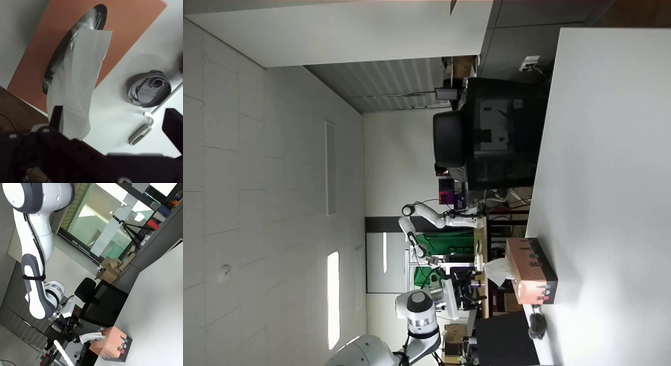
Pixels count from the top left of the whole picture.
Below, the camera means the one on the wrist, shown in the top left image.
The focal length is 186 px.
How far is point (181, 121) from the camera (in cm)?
13.4
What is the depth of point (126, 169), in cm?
7.8
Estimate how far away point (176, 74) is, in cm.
37.5
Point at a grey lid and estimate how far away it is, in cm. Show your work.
Location: (148, 90)
Endpoints: (134, 105), (164, 75)
Size in the image = sqrt((164 - 134)^2 + (105 - 75)^2) = 42 px
True size ≈ 9.2 cm
Depth = focal length * true size / size in the image = 186 * 9.2 / 42 = 40.7 cm
